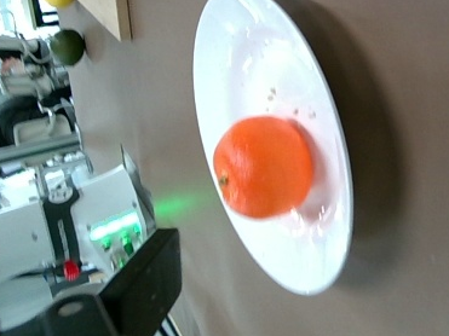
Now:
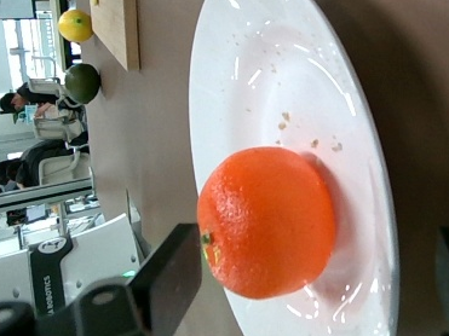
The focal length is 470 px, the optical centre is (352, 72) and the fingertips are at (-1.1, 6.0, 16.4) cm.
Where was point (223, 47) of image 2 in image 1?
[220, 38]
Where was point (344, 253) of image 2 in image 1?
[319, 187]
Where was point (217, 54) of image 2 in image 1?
[215, 44]
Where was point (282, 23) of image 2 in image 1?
[268, 26]
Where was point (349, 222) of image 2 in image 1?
[322, 167]
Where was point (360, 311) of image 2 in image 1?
[330, 226]
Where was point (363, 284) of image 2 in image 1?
[332, 208]
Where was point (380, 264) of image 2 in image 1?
[342, 195]
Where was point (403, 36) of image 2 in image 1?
[355, 42]
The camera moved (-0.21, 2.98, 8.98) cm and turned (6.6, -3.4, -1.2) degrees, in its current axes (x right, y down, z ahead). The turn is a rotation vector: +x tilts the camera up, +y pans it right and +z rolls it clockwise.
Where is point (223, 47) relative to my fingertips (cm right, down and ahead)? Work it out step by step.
In image 1: (220, 38)
Lens distortion: small
Corrected for the turn = (220, 38) rotated by (-6.6, 3.4, 1.2) degrees = (250, 90)
Shift in y = 90 - 47 = 43 px
Pixels from centre = 90 - 72 = 18 px
Depth = (focal length * move down - pixels from centre * move ahead) / shift = (470 * 2.98 - 18 * 8.98) / 43 = (1400.6 - 161.64) / 43 = 1238.96 / 43 = 28.8 cm
Right of the camera = (x - centre x) * depth / focal length = (223 - 352) * 28.8 / 470 = -7.9 cm
Down from the camera = (y - centre y) * depth / focal length = (47 - 72) * 28.8 / 470 = -1.5 cm
From the fingertips = (right, down, depth) - fingertips = (-7.9, -1.5, 28.8) - (-1.1, 6.0, 16.4) = (-6.8, -7.5, 12.4) cm
Between the fingers? no
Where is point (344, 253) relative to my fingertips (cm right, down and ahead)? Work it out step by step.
In image 1: (319, 187)
Lens distortion: small
Corrected for the turn = (319, 187) rotated by (-6.6, 3.4, 1.2) degrees = (343, 245)
Shift in y = 245 - 253 = -8 px, too small to triangulate
Depth ~ 22.6 cm
Right of the camera = (x - centre x) * depth / focal length = (344 - 352) * 22.6 / 470 = -0.4 cm
Down from the camera = (y - centre y) * depth / focal length = (253 - 72) * 22.6 / 470 = 8.7 cm
From the fingertips = (right, down, depth) - fingertips = (-0.4, 8.7, 22.6) - (-1.1, 6.0, 16.4) = (0.7, 2.7, 6.2) cm
Between the fingers? no
